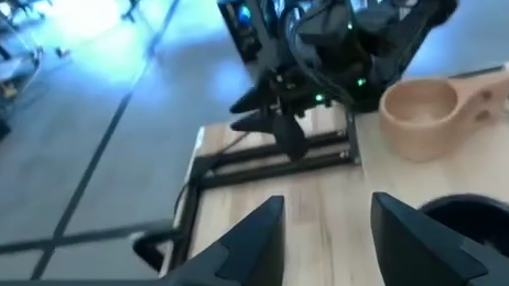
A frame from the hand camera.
**Say the wooden cup is blown leftward. Does it drift toward the edge or the middle of the image?**
the middle

**Would the NumPy slice img[:, :img.shape[1] // 2] include the wooden cup?**
no

